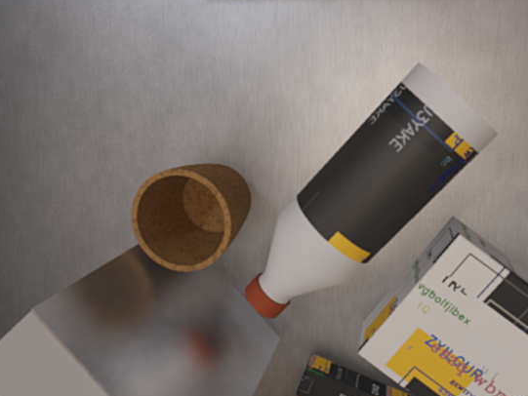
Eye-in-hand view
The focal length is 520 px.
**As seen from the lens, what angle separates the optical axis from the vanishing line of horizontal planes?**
about 70°

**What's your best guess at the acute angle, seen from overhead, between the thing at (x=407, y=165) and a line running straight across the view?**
about 50°

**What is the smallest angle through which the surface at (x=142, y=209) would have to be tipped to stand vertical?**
about 2°

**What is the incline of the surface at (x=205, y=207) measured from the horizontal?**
about 0°

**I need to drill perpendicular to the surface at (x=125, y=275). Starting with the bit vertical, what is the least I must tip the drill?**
about 90°

